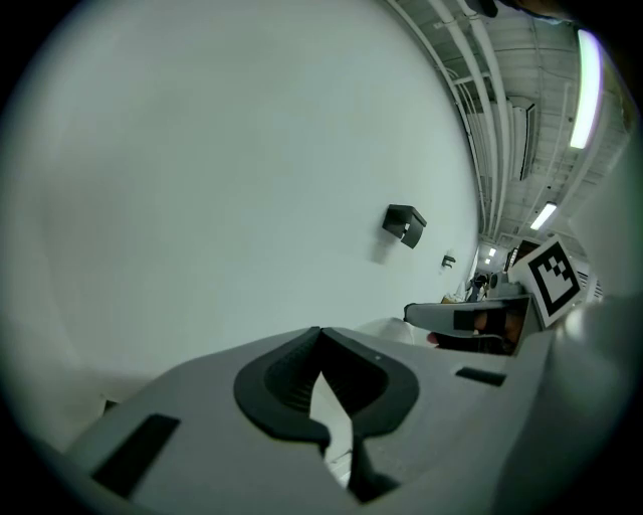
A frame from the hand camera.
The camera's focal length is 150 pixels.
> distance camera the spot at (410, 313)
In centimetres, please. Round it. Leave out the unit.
15
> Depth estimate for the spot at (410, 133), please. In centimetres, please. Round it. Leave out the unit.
53
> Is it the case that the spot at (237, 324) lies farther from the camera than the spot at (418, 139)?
No
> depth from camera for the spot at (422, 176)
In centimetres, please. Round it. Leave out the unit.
65
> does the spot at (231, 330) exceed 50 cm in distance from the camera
No
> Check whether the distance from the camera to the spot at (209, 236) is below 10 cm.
No
